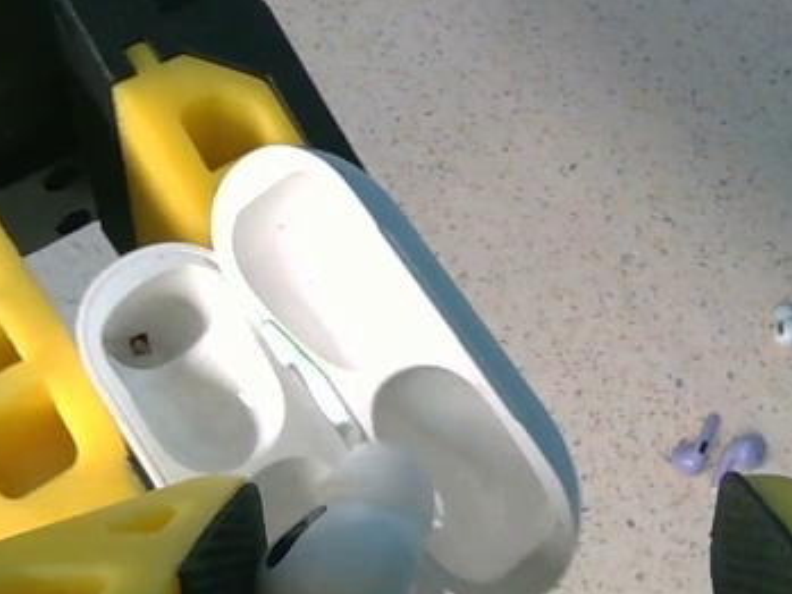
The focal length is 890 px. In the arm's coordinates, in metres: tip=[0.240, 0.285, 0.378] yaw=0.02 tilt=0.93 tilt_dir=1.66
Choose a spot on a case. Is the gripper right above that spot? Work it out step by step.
Case: at (287, 343)
Spot straight below the gripper: (493, 524)
Gap right in the picture ≈ -0.026 m
Gap up in the picture ≈ 0.022 m
Picture right, in the arm's axes = (cos(yaw), sin(yaw)) = (cos(0.02), sin(0.02)) = (1.000, 0.020)
Picture up, in the arm's axes = (-sin(yaw), cos(yaw)) = (-0.020, 1.000)
Move = gap right × picture right + gap up × picture up = -0.026 × (1.000, 0.020) + 0.022 × (-0.020, 1.000) = (-0.026, 0.021) m
Goal = tip + move = (0.240, 0.285) + (-0.026, 0.021) = (0.214, 0.306) m
Distance to move = √((-0.026)² + 0.021²) = 0.033 m
Lined up (within 0.02 m)? 0.033 ≥ 0.02, so no
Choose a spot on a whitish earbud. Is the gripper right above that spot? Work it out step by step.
Whitish earbud: at (339, 576)
Spot straight below the gripper: (493, 524)
Gap right in the picture ≈ -0.015 m
Gap up in the picture ≈ -0.006 m
Picture right, in the arm's axes = (cos(yaw), sin(yaw)) = (cos(0.02), sin(0.02)) = (1.000, 0.020)
Picture up, in the arm's axes = (-sin(yaw), cos(yaw)) = (-0.020, 1.000)
Move = gap right × picture right + gap up × picture up = -0.015 × (1.000, 0.020) + (-0.006) × (-0.020, 1.000) = (-0.015, -0.006) m
Goal = tip + move = (0.240, 0.285) + (-0.015, -0.006) = (0.225, 0.279) m
Distance to move = √((-0.015)² + (-0.006)²) = 0.016 m
Lined up (within 0.02 m)? 0.016 < 0.02, so yes
